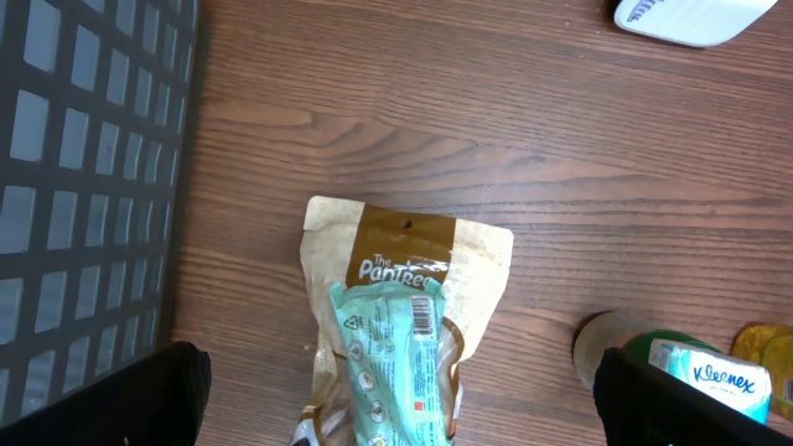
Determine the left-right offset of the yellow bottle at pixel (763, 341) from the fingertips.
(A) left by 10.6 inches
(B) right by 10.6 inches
(B)
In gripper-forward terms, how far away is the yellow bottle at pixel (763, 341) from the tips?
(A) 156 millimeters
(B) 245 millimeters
(A)
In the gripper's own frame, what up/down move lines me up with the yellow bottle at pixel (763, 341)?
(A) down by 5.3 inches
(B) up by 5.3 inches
(A)
